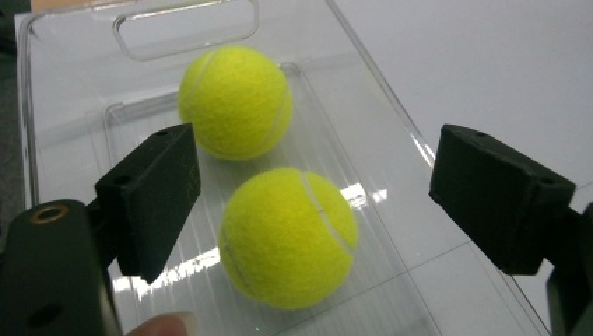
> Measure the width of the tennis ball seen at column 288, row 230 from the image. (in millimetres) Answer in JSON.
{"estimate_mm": 60}
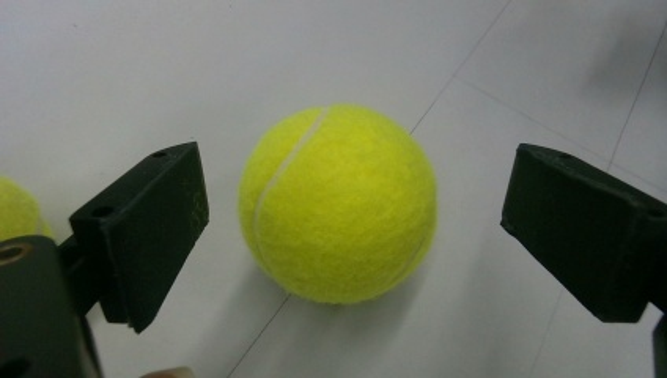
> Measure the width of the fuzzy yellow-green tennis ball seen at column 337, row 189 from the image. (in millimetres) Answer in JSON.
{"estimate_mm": 57}
